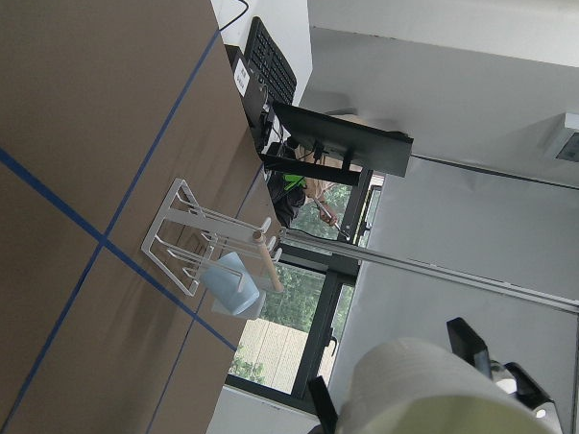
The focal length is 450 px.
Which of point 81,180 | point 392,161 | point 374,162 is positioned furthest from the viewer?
point 374,162

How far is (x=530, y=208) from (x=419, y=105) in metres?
0.969

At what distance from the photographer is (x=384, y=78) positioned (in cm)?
243.9

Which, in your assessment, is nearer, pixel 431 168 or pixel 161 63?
pixel 161 63

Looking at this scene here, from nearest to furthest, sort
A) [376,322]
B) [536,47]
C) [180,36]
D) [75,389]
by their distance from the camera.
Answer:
[75,389] → [180,36] → [536,47] → [376,322]

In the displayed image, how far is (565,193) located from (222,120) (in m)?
2.642

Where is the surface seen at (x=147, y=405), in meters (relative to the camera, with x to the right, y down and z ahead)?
(-0.261, 0.347, 0.817)

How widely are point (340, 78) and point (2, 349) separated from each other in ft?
7.737

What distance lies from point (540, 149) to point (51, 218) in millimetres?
2678

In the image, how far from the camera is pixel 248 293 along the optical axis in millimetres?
712

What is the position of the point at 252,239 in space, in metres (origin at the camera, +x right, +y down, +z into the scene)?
(-0.055, 0.033, 0.652)

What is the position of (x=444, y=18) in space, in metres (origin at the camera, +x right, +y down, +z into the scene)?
(0.757, -0.971, 2.196)

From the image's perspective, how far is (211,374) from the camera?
1.121 meters

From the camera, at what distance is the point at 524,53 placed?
80.80 inches

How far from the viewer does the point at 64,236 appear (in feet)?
1.681

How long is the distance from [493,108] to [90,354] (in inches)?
92.75

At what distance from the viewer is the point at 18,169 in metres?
0.430

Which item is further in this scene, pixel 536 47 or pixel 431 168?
pixel 431 168

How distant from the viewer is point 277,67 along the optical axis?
1.295 meters

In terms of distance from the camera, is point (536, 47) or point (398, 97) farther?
point (398, 97)

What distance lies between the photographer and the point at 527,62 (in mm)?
2050

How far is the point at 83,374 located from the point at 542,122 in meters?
2.480

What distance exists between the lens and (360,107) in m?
2.718
